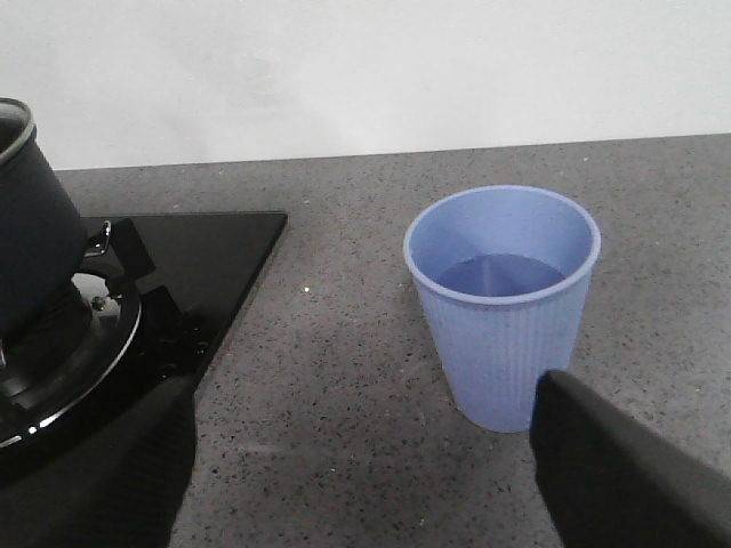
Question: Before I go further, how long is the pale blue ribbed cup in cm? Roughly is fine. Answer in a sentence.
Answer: Judging from the image, the pale blue ribbed cup is about 12 centimeters long.

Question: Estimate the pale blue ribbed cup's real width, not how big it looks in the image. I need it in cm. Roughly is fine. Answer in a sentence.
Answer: Edge to edge, the pale blue ribbed cup spans 8 centimeters.

